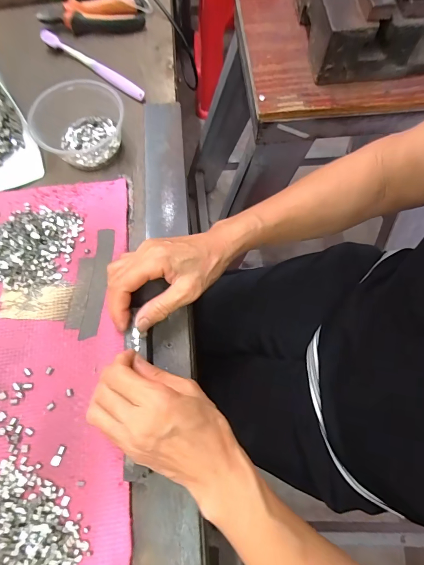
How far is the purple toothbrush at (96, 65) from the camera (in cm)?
44.7
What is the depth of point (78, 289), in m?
0.340
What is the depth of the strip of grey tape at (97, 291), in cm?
34.8
